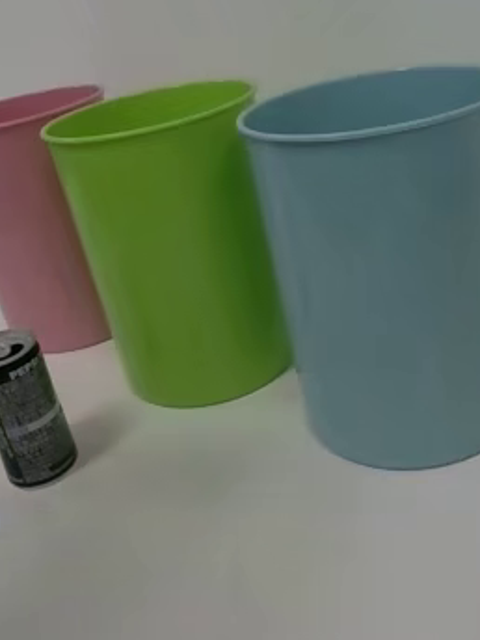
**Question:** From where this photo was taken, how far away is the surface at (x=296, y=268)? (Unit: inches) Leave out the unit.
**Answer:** 17.1

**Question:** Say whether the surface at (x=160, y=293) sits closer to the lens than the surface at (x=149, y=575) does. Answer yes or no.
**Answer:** no

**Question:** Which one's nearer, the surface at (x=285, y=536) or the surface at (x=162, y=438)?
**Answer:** surface at (x=285, y=536)

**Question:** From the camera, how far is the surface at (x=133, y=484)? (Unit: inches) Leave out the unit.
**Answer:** 20.2

